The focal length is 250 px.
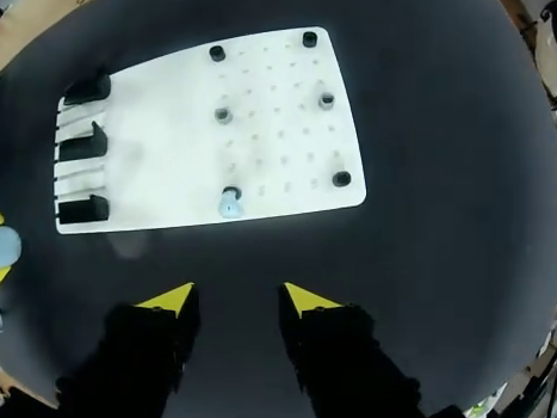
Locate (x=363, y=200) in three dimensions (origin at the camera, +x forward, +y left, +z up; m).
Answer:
(0.186, -0.065, 0.006)

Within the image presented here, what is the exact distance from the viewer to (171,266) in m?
0.194

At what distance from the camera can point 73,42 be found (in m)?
0.195

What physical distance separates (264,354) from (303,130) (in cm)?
18.8

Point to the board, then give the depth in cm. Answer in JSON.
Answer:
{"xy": [276, 174], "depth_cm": 18.7}

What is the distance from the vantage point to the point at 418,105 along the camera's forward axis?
0.616 ft

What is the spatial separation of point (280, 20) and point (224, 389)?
1.169 feet

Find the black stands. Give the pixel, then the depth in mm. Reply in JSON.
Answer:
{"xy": [81, 142], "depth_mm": 169}

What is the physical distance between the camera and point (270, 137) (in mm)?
186

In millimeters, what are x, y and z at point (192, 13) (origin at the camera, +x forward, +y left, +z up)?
(191, 82, 201)

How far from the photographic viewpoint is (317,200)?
0.187 m

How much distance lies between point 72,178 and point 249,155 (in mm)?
184

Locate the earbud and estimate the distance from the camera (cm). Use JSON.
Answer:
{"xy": [229, 202], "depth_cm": 15.6}

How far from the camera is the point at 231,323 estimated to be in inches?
7.63

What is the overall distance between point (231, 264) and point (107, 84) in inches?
7.98

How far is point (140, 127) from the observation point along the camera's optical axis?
18.8 cm

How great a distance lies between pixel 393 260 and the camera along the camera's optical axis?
0.625 ft
